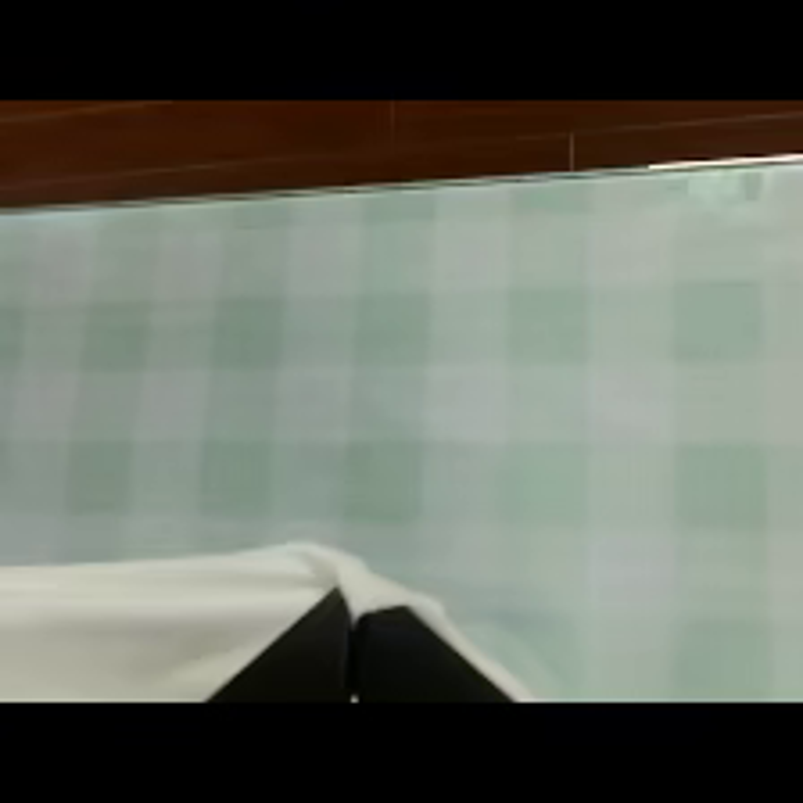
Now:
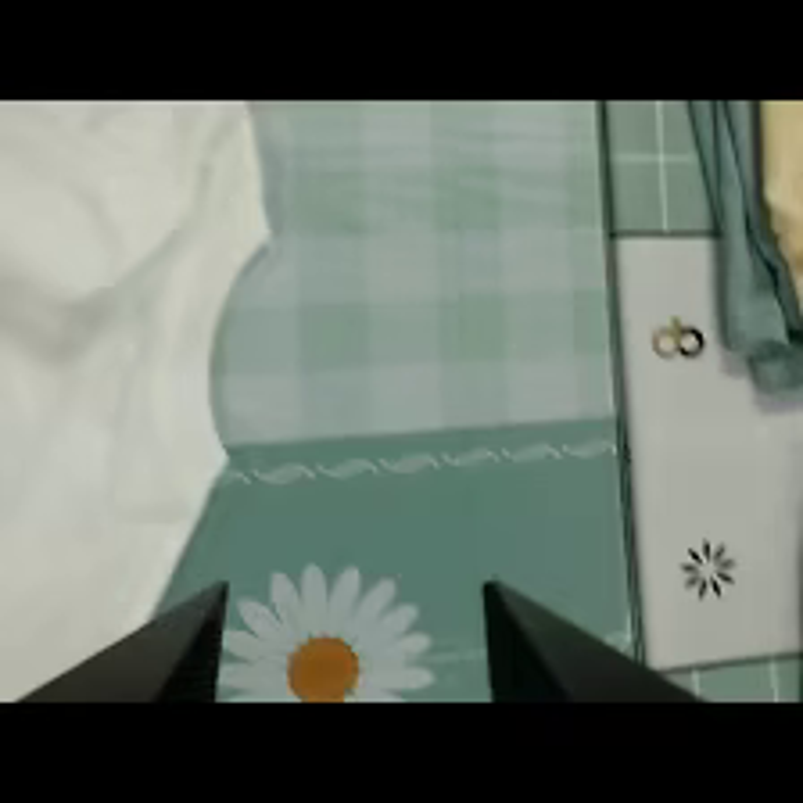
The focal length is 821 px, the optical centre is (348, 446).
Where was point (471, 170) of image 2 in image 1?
out of view
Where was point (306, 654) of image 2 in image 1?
out of view
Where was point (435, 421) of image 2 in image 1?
out of view
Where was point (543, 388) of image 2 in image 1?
out of view
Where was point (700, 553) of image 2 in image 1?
out of view
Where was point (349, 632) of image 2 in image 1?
out of view
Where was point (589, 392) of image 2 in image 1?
out of view
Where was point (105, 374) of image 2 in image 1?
out of view
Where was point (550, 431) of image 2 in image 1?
out of view
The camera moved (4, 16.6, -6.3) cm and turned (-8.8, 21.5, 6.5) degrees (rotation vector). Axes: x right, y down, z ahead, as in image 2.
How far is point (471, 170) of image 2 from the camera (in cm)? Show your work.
Same point in image 1: out of view, so can't triangulate
Estimated depth ≈ 48.6 cm
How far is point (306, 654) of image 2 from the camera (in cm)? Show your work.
Same point in image 1: out of view, so can't triangulate
Estimated depth ≈ 45.1 cm
